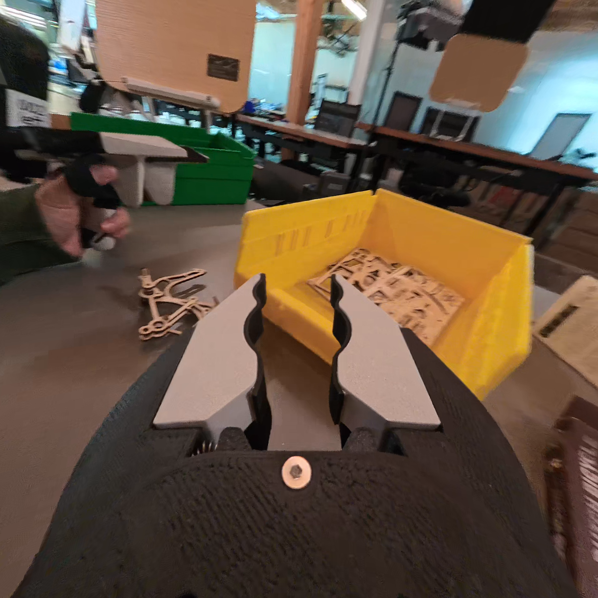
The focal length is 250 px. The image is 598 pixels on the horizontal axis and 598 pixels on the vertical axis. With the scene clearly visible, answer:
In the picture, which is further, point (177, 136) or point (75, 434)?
point (177, 136)

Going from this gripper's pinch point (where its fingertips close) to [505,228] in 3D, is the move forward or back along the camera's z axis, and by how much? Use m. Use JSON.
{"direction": "forward", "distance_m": 2.989}

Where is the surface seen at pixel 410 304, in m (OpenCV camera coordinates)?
(0.135, 0.007, 0.301)

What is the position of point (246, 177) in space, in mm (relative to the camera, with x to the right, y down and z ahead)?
(-106, -245, 507)

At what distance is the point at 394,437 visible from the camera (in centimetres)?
6.2

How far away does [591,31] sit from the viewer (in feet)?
7.304

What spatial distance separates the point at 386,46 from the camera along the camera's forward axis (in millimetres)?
3064

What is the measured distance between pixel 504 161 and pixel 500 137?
2282mm

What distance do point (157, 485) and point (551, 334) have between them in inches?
16.72

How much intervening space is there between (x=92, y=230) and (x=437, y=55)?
3979 millimetres

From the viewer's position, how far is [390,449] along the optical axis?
0.211 feet

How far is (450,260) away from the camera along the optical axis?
366 millimetres

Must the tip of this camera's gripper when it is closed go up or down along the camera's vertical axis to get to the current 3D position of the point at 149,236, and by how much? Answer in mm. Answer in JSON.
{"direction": "up", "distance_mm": 77}

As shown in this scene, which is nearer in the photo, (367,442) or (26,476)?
(367,442)

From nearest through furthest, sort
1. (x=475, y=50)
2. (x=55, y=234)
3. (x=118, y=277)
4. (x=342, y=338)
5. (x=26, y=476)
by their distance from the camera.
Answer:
(x=342, y=338)
(x=26, y=476)
(x=55, y=234)
(x=118, y=277)
(x=475, y=50)

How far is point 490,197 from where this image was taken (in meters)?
3.087

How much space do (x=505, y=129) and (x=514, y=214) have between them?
0.943m

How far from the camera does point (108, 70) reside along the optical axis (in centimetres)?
55.4

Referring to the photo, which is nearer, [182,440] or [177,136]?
[182,440]

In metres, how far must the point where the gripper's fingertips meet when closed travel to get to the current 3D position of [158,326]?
0.145

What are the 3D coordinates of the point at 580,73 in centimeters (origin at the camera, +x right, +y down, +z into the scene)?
(260.0, -207.7, 231.6)

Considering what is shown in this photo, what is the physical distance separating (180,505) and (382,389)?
0.053 m

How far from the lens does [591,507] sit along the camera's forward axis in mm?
153

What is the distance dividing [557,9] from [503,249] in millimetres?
3964

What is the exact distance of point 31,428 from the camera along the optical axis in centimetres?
15.2

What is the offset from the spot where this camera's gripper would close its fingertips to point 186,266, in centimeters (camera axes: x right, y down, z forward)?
(-14.3, -2.8, 16.6)

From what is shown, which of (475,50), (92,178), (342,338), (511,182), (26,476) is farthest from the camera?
(511,182)
